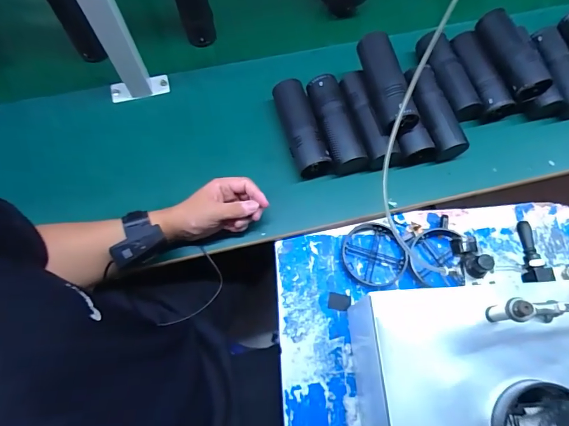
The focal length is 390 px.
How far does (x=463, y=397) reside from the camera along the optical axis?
15.52 inches

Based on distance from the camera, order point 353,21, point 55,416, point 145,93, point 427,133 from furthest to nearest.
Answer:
point 353,21 > point 145,93 > point 427,133 > point 55,416

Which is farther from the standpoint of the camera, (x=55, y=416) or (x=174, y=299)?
(x=174, y=299)

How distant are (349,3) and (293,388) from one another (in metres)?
0.68

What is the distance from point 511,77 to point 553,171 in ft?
0.59

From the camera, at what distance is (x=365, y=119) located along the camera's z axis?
0.61 meters

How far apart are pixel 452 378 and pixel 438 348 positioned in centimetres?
3.1

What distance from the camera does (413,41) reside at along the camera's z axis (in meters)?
0.75

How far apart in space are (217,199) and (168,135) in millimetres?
243

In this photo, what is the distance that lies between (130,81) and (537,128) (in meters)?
0.72

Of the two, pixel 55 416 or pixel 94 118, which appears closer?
pixel 55 416

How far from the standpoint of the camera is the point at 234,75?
0.70 m

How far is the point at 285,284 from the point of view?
58.9 centimetres

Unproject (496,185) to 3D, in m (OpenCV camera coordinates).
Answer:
(0.356, -0.047, 0.648)

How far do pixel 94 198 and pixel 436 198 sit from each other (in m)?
0.61

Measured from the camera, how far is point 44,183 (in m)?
0.70

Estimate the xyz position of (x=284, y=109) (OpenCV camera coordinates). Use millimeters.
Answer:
(0, -171, 636)

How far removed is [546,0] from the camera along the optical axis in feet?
2.84

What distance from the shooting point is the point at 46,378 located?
0.26m

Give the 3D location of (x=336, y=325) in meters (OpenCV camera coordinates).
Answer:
(0.077, 0.166, 0.570)

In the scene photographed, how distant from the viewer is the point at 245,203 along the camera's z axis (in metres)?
0.55

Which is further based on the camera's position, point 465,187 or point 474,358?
point 465,187

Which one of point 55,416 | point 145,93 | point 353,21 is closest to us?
point 55,416
